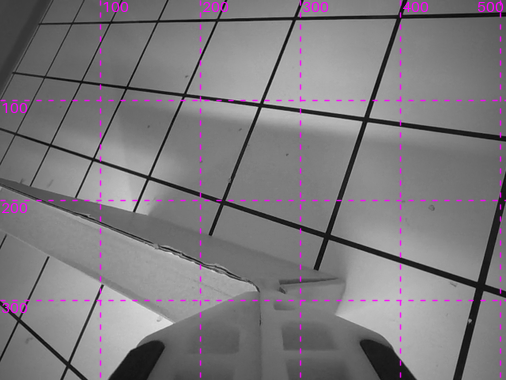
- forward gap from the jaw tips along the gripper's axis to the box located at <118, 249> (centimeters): 3.8
